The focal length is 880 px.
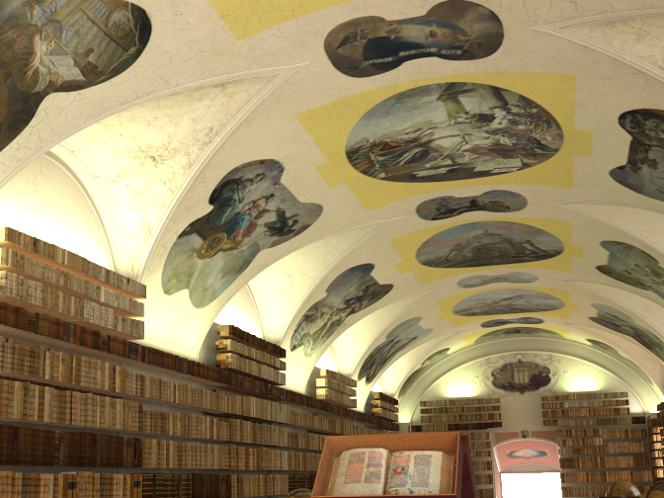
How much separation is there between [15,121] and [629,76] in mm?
8217

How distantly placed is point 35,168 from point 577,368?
95.6ft

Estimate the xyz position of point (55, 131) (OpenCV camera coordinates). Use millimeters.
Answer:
(-3517, -1490, 11103)

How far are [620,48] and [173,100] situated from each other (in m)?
6.12

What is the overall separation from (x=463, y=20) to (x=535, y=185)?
702 centimetres

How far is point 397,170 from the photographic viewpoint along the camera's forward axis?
17.2 m

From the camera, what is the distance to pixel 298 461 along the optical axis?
72.4ft

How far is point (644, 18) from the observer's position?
11074mm

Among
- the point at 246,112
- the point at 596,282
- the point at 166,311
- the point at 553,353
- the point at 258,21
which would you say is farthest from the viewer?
the point at 553,353

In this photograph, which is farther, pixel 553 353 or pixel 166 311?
pixel 553 353

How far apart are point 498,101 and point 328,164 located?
131 inches

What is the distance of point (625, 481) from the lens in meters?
23.8

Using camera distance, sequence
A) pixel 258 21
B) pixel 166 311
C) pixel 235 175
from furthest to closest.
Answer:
1. pixel 166 311
2. pixel 235 175
3. pixel 258 21

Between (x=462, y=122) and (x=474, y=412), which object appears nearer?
(x=462, y=122)

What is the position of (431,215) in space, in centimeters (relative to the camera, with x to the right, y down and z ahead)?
(226, -75, 2022)

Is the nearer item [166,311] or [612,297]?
[166,311]

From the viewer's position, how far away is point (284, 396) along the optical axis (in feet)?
70.0

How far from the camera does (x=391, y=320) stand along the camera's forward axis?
2856 cm

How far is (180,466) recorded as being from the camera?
595 inches

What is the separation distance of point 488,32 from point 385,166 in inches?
199

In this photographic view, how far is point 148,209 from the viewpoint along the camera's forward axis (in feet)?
47.3

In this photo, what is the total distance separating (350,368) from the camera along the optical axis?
96.9 ft

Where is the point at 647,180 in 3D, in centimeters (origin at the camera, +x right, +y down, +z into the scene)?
(564, -122, 1603)
